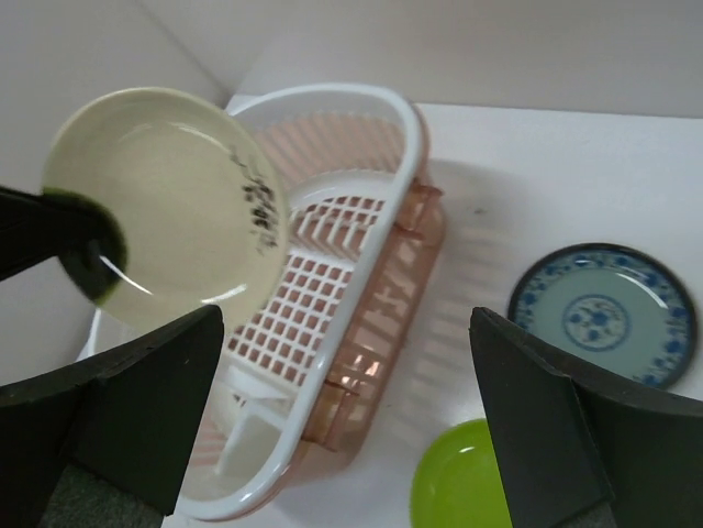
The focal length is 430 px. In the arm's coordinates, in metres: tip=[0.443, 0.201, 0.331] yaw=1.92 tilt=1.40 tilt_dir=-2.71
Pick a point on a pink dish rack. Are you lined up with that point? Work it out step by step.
Pink dish rack: pixel (363, 275)
Where the gripper would land if lowered vertically: (511, 431)
Error right in the image ~ -0.066 m
Error up in the image ~ 0.097 m
Image right, in the arm's axes = (cos(yaw), sin(yaw)) = (cos(1.92), sin(1.92)) = (-0.342, 0.940)
Image up, in the arm's axes = (-sin(yaw), cos(yaw)) = (-0.940, -0.342)
Move = error right * image right + error up * image up = -0.066 * (-0.342, 0.940) + 0.097 * (-0.940, -0.342) = (-0.069, -0.095) m
Goal = tip + move = (0.443, 0.201) + (-0.069, -0.095) = (0.374, 0.106) m
Length of the move = sqrt((-0.069)**2 + (-0.095)**2) = 0.117 m
Lined up (within 0.02 m)? 0.117 >= 0.02, so no
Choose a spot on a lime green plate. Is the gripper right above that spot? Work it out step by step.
Lime green plate: pixel (461, 483)
Where the gripper would land if lowered vertically: (511, 431)
Error right in the image ~ -0.049 m
Error up in the image ~ -0.042 m
Image right, in the arm's axes = (cos(yaw), sin(yaw)) = (cos(1.92), sin(1.92)) = (-0.342, 0.940)
Image up, in the arm's axes = (-sin(yaw), cos(yaw)) = (-0.940, -0.342)
Move = error right * image right + error up * image up = -0.049 * (-0.342, 0.940) + (-0.042) * (-0.940, -0.342) = (0.056, -0.032) m
Goal = tip + move = (0.443, 0.201) + (0.056, -0.032) = (0.499, 0.169) m
Length of the move = sqrt(0.056**2 + (-0.032)**2) = 0.064 m
Lined up (within 0.02 m)? 0.064 >= 0.02, so no
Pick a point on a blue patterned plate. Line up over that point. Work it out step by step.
Blue patterned plate: pixel (604, 314)
Where the gripper would land if lowered vertically: (511, 431)
Error right in the image ~ 0.099 m
Error up in the image ~ 0.094 m
Image right, in the arm's axes = (cos(yaw), sin(yaw)) = (cos(1.92), sin(1.92)) = (-0.342, 0.940)
Image up, in the arm's axes = (-sin(yaw), cos(yaw)) = (-0.940, -0.342)
Move = error right * image right + error up * image up = 0.099 * (-0.342, 0.940) + 0.094 * (-0.940, -0.342) = (-0.122, 0.061) m
Goal = tip + move = (0.443, 0.201) + (-0.122, 0.061) = (0.321, 0.262) m
Length of the move = sqrt((-0.122)**2 + 0.061**2) = 0.136 m
Lined up already (within 0.02 m)? 0.136 >= 0.02, so no
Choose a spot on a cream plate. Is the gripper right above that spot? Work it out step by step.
Cream plate: pixel (165, 209)
Where the gripper would land if lowered vertically: (511, 431)
Error right in the image ~ -0.137 m
Error up in the image ~ 0.100 m
Image right, in the arm's axes = (cos(yaw), sin(yaw)) = (cos(1.92), sin(1.92)) = (-0.342, 0.940)
Image up, in the arm's axes = (-sin(yaw), cos(yaw)) = (-0.940, -0.342)
Move = error right * image right + error up * image up = -0.137 * (-0.342, 0.940) + 0.100 * (-0.940, -0.342) = (-0.047, -0.163) m
Goal = tip + move = (0.443, 0.201) + (-0.047, -0.163) = (0.396, 0.038) m
Length of the move = sqrt((-0.047)**2 + (-0.163)**2) = 0.170 m
Lined up (within 0.02 m)? 0.170 >= 0.02, so no
